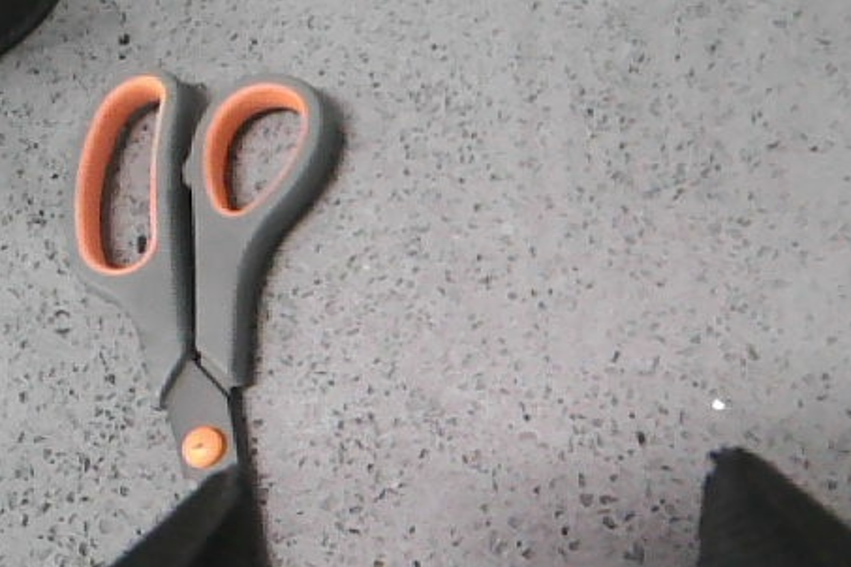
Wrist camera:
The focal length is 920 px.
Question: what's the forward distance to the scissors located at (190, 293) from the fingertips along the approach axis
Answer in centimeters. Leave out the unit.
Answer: 13.2

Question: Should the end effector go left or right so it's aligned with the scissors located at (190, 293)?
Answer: left

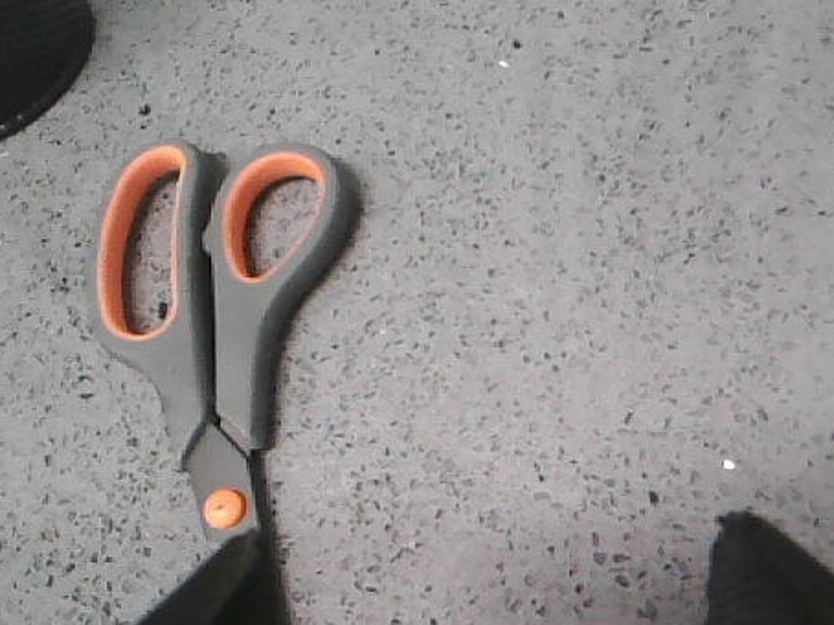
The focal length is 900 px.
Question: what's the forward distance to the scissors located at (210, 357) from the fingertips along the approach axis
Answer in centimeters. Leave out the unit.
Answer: 13.2

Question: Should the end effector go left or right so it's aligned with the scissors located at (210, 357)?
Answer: left

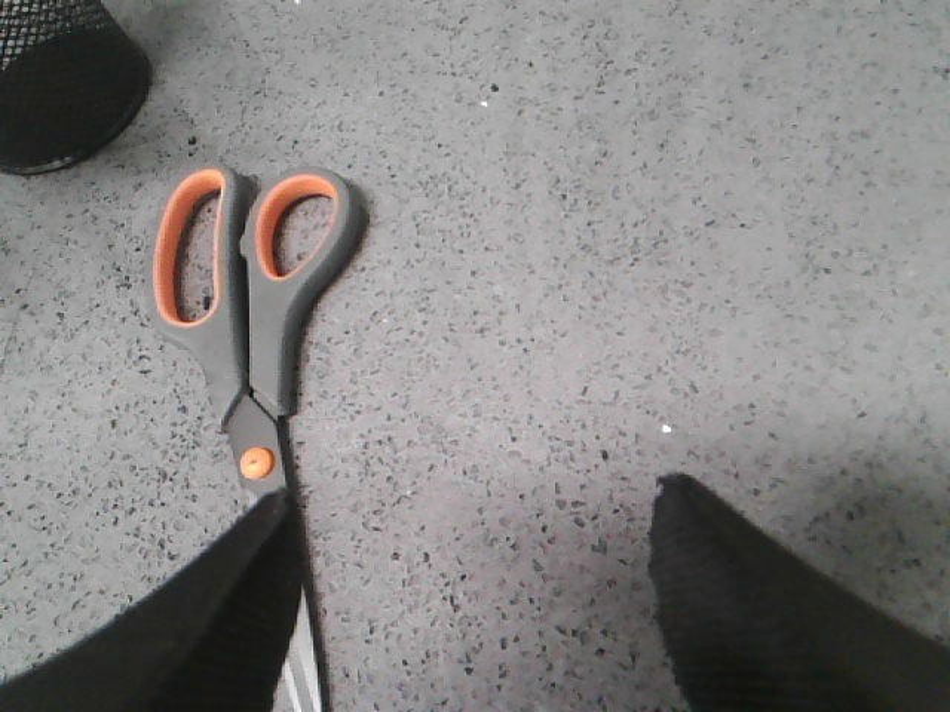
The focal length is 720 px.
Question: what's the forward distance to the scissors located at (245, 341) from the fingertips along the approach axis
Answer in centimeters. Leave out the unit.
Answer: 13.2

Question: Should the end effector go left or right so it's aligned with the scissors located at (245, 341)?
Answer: left

